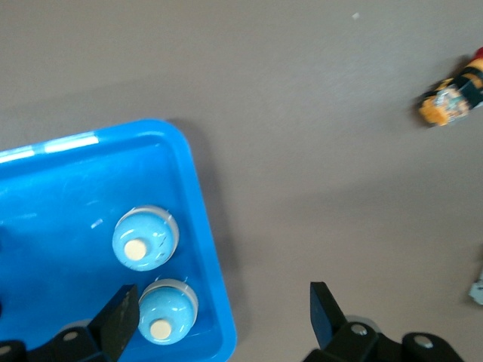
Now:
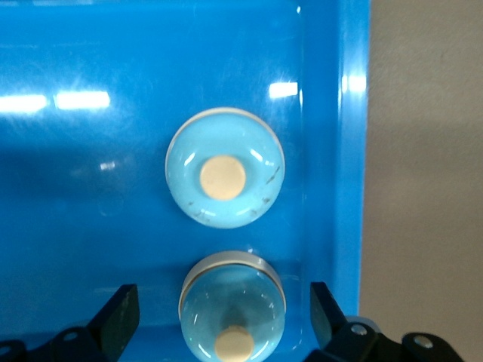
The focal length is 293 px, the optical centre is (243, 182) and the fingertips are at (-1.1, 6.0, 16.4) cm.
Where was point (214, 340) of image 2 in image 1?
[151, 329]
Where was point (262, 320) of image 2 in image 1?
[175, 316]
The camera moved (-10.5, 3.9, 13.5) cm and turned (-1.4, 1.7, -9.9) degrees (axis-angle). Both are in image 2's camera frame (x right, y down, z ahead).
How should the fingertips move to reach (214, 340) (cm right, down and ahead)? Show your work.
Match in image 1: (151, 329)
Lens distortion: small
With the camera's turn undone = (151, 329) rotated by (1.4, -1.7, 9.9) degrees = (119, 303)
Parallax in x = 119 - 214 = -95 px
Pixels from centre = 119 - 243 = -124 px
Depth = (focal length × move right - pixels from centre × move ahead) / parallax = (293 × (-10.5) - (-124) × 13.5) / (-95) = (-3076.5 - (-1674)) / (-95) = -1402.5 / (-95) = 14.8 cm
Right of the camera = (x - centre x) × depth / focal length = (214 - 243) × 14.8 / 293 = -1.5 cm
Down from the camera = (y - centre y) × depth / focal length = (340 - 182) × 14.8 / 293 = 8.0 cm
From the fingertips = (right, down, depth) - fingertips = (-1.5, 8.0, 14.8) - (-1.1, 6.0, 16.4) = (-0.4, 2.0, -1.6) cm
Is that point where the fingertips would close? no
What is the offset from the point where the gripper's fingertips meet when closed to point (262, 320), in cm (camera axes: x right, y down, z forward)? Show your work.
Match in image 1: (175, 316)
Lens distortion: small
With the camera's turn undone = (175, 316) rotated by (1.4, -1.7, 9.9) degrees = (145, 294)
Parallax in x = 145 - 262 = -117 px
Pixels from centre = 145 - 243 = -98 px
Depth = (focal length × move right - pixels from centre × move ahead) / parallax = (293 × (-10.5) - (-98) × 13.5) / (-117) = (-3076.5 - (-1323)) / (-117) = -1753.5 / (-117) = 15.0 cm
Right of the camera = (x - centre x) × depth / focal length = (262 - 243) × 15.0 / 293 = 1.0 cm
Down from the camera = (y - centre y) × depth / focal length = (320 - 182) × 15.0 / 293 = 7.1 cm
From the fingertips = (right, down, depth) - fingertips = (1.0, 7.1, 15.0) - (-1.1, 6.0, 16.4) = (2.1, 1.1, -1.4) cm
Is that point where the fingertips would close? maybe
